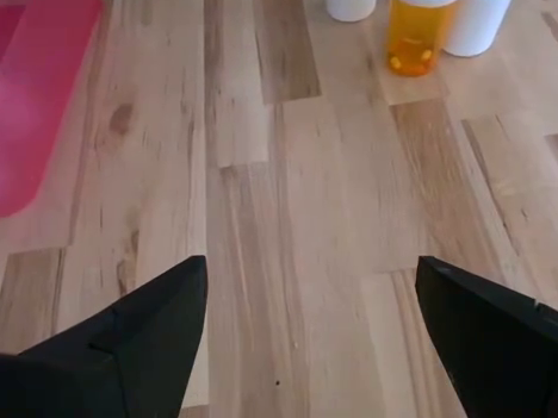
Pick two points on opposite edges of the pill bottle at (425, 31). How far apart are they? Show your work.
True span: about 3.7 cm
Edge pixels: (389, 28), (446, 33)
Apparent span = sqrt((446 - 389)^2 + (33 - 28)^2) = 57 px
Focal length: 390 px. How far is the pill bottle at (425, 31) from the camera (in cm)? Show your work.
Distance = focal length * true span / apparent span = 390 * 3.7 / 57 = 25.3 cm
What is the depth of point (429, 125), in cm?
26.2
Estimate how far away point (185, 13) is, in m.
0.348
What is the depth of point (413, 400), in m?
0.187
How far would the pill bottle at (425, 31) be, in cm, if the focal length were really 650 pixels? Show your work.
Distance = focal length * true span / apparent span = 650 * 3.7 / 57 = 42.2 cm
